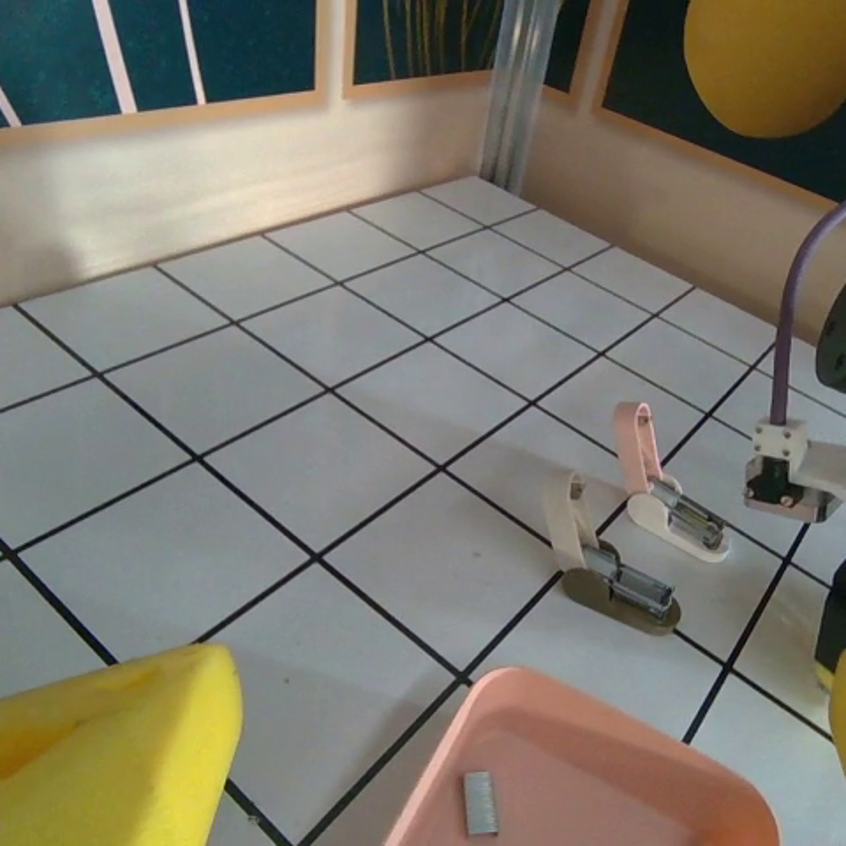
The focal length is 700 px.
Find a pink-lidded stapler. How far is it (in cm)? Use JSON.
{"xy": [660, 506], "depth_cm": 41.8}
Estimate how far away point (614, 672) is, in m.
0.350
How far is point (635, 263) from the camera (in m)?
0.720
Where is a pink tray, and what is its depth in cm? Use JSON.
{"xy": [586, 774], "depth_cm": 30.5}
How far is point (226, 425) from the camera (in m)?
0.424
